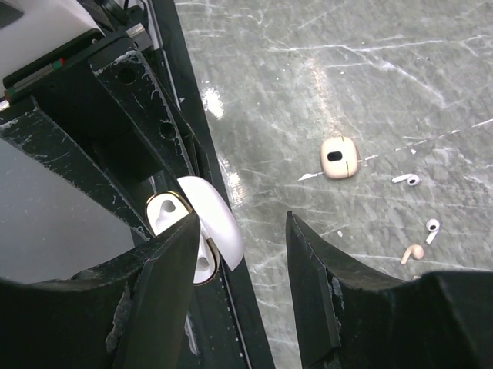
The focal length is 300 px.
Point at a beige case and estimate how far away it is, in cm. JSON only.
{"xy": [337, 151], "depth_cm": 38.6}
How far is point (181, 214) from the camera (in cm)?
16.1
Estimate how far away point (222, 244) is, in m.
0.146
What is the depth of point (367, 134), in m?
0.403
